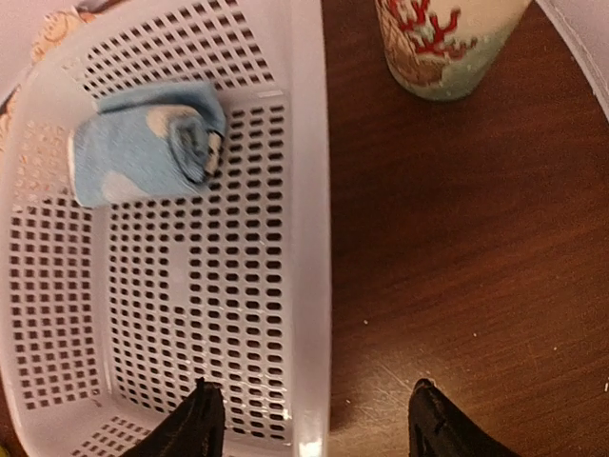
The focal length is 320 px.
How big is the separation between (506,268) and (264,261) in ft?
0.55

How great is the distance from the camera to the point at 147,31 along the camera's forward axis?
16.7 cm

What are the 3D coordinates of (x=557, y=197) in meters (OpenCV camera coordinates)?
(0.176, -0.021, 0.181)

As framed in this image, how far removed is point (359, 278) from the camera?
0.21 meters

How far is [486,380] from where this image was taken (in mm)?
182

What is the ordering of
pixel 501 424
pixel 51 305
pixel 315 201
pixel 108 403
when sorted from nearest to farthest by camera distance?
pixel 315 201 < pixel 501 424 < pixel 51 305 < pixel 108 403

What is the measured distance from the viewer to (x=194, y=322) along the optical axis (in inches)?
9.35

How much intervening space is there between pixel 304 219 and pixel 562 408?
24.3cm

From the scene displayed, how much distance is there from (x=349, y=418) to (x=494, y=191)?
0.19m

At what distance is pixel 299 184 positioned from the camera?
118 mm

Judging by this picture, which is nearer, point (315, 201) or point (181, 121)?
point (315, 201)

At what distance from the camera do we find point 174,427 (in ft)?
0.21

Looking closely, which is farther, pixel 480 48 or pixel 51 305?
pixel 51 305

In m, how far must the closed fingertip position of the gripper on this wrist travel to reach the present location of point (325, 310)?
0.03

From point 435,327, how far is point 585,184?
0.513 ft

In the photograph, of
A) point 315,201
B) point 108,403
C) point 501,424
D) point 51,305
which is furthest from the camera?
point 108,403

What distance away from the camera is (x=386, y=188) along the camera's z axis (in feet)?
0.69

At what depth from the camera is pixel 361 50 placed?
0.735 ft

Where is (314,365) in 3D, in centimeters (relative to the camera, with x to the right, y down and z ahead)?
(0.2, 5.0, 10.9)

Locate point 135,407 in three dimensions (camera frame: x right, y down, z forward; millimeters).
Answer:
(-165, 172, 242)

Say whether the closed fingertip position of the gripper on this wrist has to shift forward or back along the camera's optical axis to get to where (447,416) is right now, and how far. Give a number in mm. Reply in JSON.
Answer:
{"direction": "back", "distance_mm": 26}

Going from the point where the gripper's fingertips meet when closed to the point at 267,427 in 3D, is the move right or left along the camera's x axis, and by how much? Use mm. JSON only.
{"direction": "left", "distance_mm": 33}

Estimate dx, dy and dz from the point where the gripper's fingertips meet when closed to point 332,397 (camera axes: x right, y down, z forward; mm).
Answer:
(15, 66, 114)

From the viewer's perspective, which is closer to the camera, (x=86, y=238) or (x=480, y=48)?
(x=480, y=48)

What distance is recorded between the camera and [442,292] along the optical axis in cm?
19.6

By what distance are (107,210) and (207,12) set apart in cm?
20.5

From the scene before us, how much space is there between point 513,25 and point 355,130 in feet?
0.42
